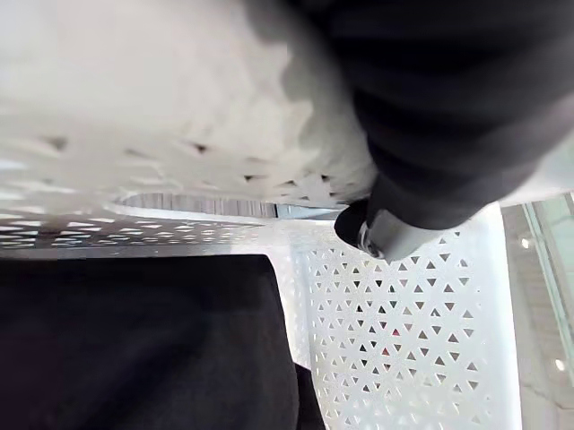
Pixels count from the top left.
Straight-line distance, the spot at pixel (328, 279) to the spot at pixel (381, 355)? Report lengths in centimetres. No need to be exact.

7 cm

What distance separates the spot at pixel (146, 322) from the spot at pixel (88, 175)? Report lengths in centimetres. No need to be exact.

10 cm

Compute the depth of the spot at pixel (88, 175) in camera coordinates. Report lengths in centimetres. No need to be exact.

6 cm

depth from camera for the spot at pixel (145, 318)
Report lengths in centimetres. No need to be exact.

13 cm

